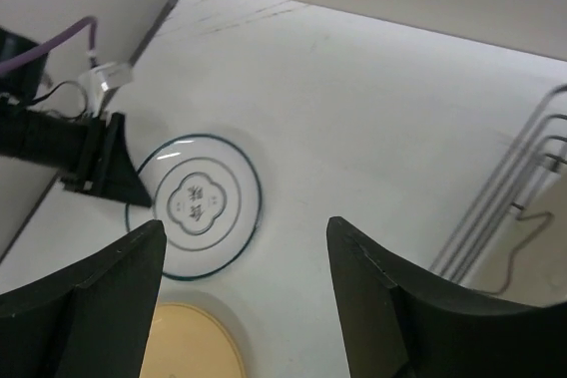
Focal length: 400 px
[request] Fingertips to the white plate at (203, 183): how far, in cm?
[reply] 39 cm
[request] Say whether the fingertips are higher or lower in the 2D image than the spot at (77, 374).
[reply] higher
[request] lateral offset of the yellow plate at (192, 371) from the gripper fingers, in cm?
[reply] left: 7 cm
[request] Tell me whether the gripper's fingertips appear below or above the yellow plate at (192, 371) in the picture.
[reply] above
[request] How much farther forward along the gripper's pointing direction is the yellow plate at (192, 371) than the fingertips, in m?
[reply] 0.03 m
